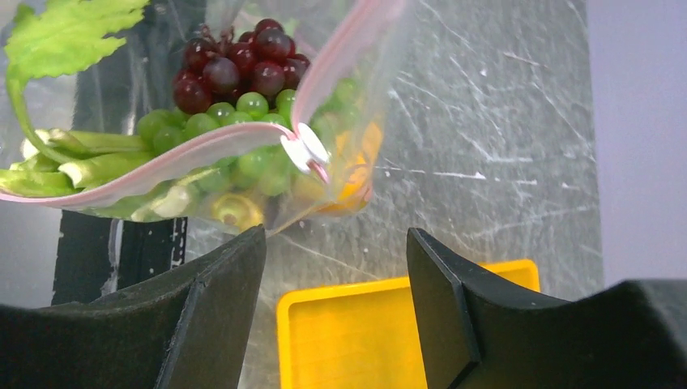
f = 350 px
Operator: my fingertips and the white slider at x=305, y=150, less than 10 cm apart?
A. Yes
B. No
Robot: A
